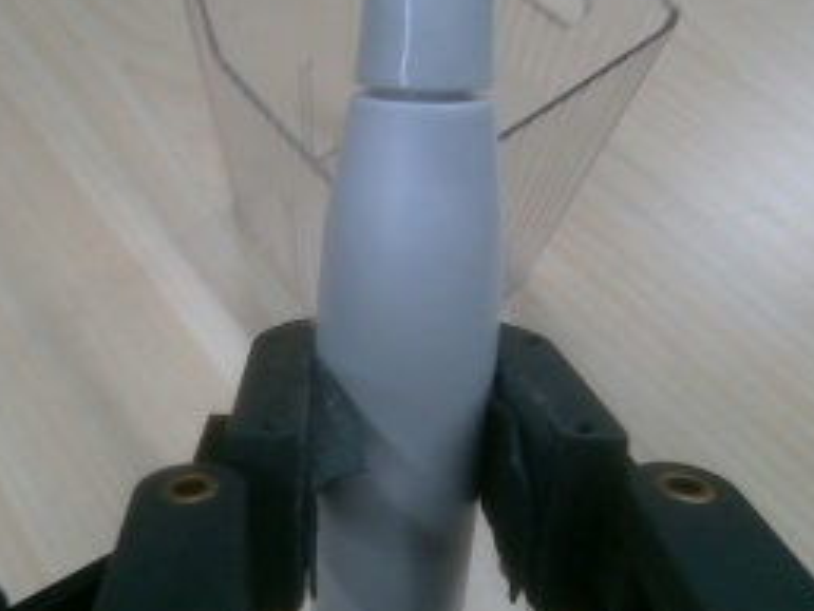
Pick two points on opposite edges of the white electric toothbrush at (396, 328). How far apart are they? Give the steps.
True size ≈ 2.3 cm
Edge pixels: (318, 328), (495, 330)
Apparent size = √((495 - 318)² + (330 - 328)²) = 177 px
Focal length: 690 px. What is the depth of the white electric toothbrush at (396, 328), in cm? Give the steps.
Depth = focal length · true size / apparent size = 690 · 2.3 / 177 = 9.0 cm
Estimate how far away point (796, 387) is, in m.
0.250
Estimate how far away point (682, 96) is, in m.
0.322
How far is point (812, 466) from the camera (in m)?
0.236
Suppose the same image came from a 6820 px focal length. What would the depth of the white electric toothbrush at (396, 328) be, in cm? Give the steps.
Depth = focal length · true size / apparent size = 6820 · 2.3 / 177 = 88.6 cm
